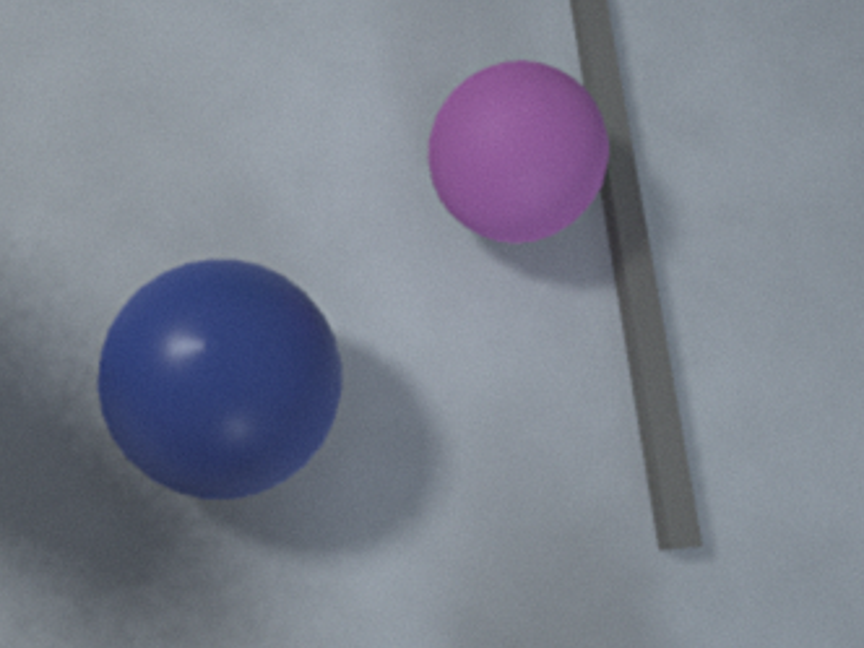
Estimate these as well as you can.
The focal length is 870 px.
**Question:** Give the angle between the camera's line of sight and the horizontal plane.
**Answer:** 71 degrees

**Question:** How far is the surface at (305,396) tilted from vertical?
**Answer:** 40 degrees

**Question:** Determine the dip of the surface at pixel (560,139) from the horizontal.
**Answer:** 23 degrees

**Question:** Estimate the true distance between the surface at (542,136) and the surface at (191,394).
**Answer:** 12.3 cm

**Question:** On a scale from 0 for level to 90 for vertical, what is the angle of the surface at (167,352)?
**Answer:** 20 degrees

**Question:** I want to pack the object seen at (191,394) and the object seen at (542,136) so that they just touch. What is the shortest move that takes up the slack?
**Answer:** 5.6 cm

